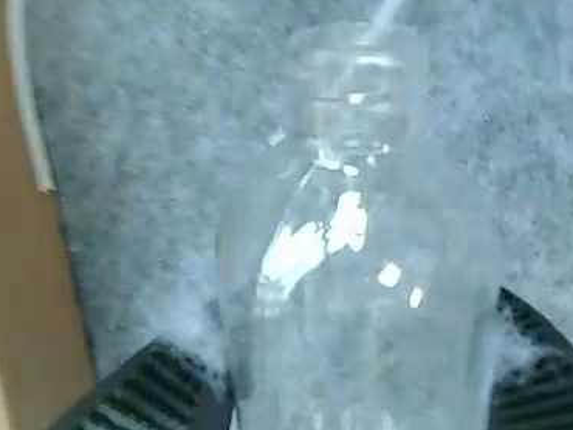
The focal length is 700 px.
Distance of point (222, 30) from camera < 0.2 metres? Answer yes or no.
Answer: Yes.
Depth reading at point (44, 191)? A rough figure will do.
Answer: Approximately 0.19 metres.
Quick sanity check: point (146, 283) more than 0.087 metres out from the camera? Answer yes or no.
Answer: Yes.
